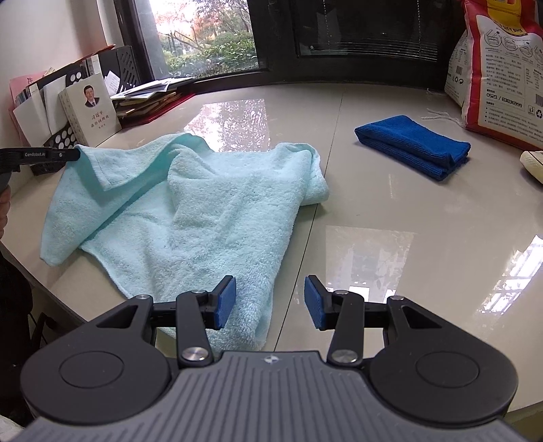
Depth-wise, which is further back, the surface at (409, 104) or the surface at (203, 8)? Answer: the surface at (203, 8)
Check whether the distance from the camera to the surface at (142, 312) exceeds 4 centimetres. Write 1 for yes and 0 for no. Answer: 1
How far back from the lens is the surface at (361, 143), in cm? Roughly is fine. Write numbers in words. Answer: thirty-eight centimetres
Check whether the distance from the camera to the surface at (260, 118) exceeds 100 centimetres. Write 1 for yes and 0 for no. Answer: 0
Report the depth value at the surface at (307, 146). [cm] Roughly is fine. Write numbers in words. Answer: thirty-three centimetres
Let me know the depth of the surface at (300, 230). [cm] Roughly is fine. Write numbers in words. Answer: twenty-five centimetres
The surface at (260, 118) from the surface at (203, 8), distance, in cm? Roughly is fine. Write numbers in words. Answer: sixty-seven centimetres
